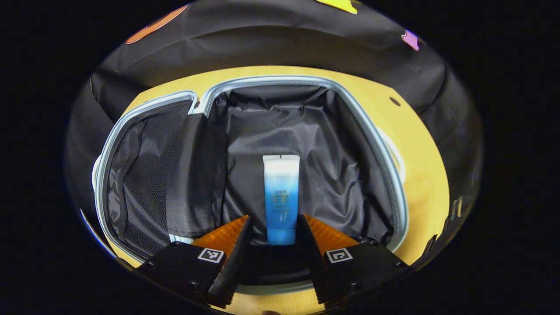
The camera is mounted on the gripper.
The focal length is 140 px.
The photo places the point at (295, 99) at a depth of 21.8 cm.
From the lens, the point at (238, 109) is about 21.2 cm away.
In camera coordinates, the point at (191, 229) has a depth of 8.3 cm.
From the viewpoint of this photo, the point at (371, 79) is 38.6 cm away.
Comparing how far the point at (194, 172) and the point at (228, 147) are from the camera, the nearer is the point at (194, 172).
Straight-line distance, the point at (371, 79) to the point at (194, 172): 66.6 cm.
